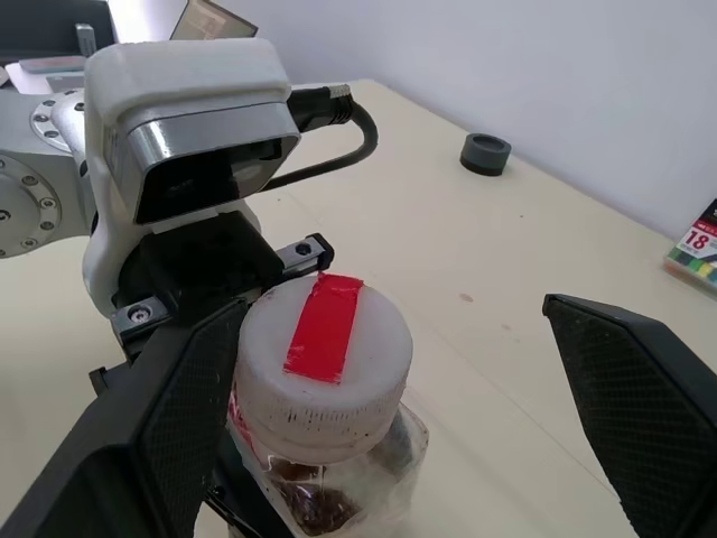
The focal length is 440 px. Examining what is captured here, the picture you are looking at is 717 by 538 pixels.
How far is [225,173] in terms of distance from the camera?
11.4cm

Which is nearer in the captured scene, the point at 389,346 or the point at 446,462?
the point at 389,346

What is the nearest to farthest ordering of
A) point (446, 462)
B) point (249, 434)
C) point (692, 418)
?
1. point (692, 418)
2. point (249, 434)
3. point (446, 462)

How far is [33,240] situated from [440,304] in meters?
0.29

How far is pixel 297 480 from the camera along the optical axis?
11.0 centimetres

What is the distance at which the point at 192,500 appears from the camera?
6.9cm

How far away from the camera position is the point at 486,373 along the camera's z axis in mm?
323

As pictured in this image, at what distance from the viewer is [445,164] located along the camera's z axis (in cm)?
61.1

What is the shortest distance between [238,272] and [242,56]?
0.211 feet

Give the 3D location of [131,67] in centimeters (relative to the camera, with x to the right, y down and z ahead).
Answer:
(-4.7, -4.3, 9.2)

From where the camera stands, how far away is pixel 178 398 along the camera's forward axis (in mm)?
66

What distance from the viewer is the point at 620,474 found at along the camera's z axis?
0.248 ft

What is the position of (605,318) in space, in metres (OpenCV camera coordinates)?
(0.046, 0.009, 0.081)

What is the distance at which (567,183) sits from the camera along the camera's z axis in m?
0.64

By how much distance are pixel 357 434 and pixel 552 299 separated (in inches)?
2.10

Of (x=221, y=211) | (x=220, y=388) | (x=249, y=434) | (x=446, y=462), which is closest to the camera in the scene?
(x=220, y=388)

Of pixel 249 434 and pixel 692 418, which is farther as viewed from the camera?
pixel 249 434

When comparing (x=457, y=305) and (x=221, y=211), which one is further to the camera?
(x=457, y=305)

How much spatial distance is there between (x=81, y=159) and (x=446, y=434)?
0.803 ft

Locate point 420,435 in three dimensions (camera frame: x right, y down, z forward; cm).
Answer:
(2.1, 5.1, 13.7)

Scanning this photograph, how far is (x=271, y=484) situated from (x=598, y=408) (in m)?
0.08

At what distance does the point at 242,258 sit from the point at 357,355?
0.06m

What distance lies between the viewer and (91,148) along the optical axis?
114mm
